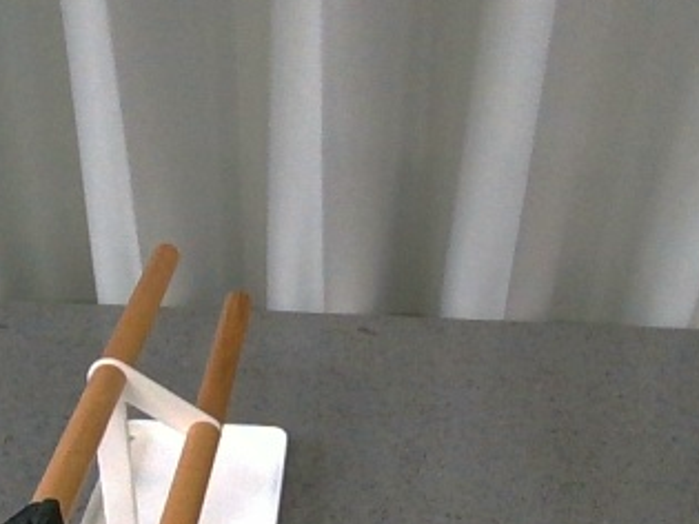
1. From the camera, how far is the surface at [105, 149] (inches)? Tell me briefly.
The surface at [105, 149] is at a depth of 25.5 inches.
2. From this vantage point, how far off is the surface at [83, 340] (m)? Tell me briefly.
Relative to the camera, the surface at [83, 340] sits at a depth of 0.664 metres.
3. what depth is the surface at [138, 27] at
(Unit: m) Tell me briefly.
Along the camera's viewing axis, the surface at [138, 27] is 0.615 metres out.
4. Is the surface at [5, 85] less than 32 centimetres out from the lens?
No.
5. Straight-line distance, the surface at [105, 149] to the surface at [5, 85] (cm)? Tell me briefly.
As the crow flies, the surface at [105, 149] to the surface at [5, 85] is 9.6 centimetres.
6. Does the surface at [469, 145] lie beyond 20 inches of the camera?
Yes.
